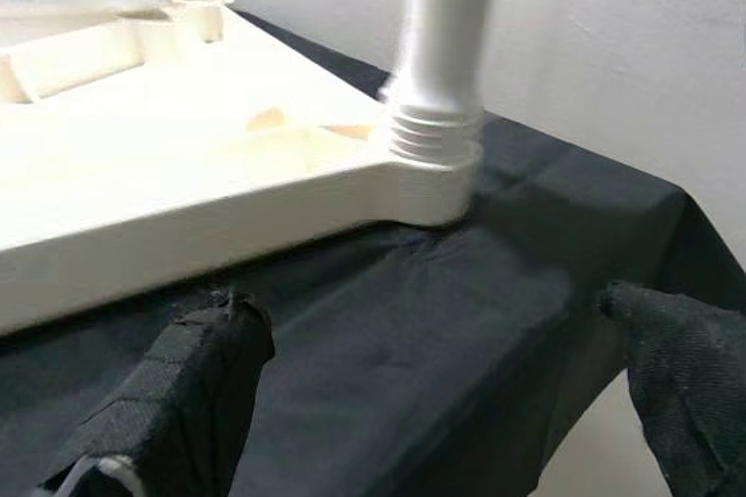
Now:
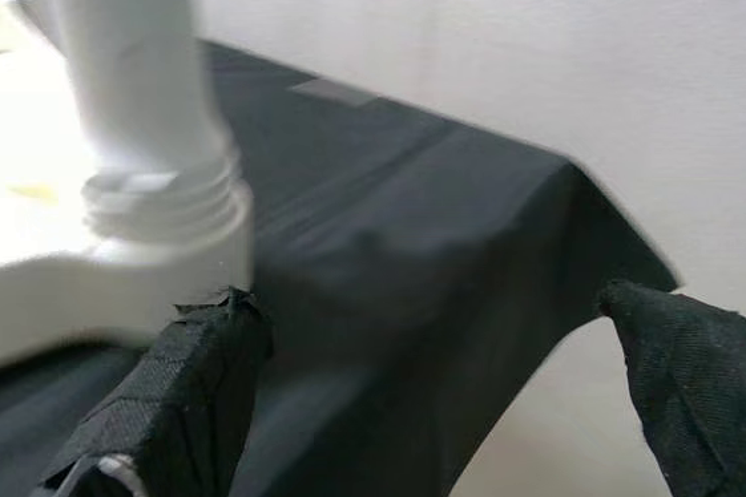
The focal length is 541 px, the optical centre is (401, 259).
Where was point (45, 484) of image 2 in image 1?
on the gripper
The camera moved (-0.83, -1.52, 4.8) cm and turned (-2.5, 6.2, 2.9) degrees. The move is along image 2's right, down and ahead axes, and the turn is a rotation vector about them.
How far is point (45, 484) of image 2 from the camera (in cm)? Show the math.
Match in image 1: it moves with the camera, so can't triangulate
Estimated depth ≈ 5.9 cm
